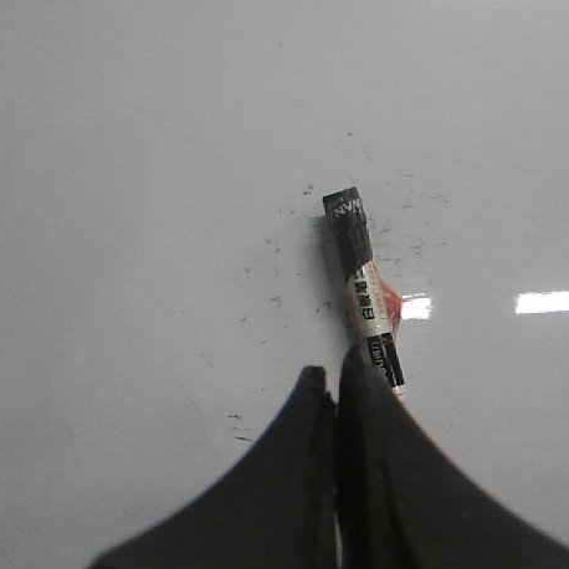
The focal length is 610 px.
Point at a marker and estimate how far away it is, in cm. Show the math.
Location: (372, 322)
Endpoints: (347, 299), (383, 290)
Apparent size = sqrt((383 - 347)**2 + (299 - 290)**2) = 37 px
Actual size ~ 2.0 cm
Distance = focal length * actual size / apparent size = 610 * 2.0 / 37 = 33.0 cm
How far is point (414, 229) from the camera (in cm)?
35.5
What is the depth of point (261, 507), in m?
0.070
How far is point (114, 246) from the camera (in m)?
0.358
